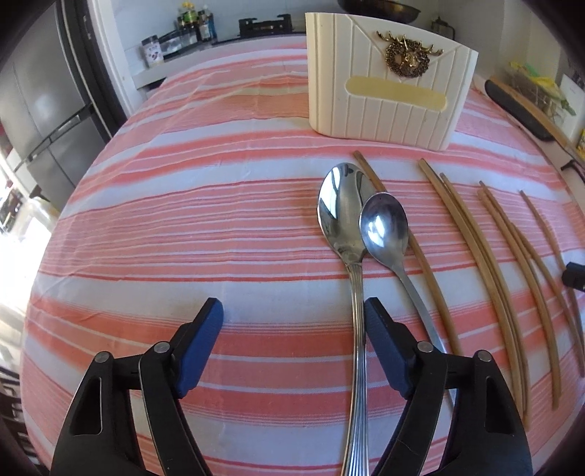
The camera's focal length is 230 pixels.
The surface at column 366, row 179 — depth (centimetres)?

13.8 centimetres

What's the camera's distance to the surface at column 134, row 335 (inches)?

4.4 inches

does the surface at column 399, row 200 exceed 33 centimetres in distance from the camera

no

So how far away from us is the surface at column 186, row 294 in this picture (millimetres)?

127 millimetres

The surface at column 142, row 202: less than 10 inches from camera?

yes

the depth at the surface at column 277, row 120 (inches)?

8.8 inches

